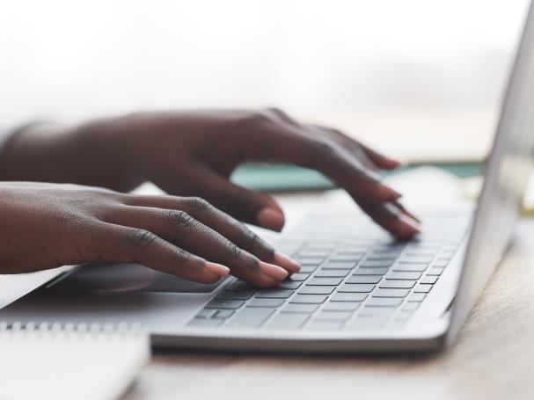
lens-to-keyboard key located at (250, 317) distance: 53.4 cm
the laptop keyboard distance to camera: 59.2 cm
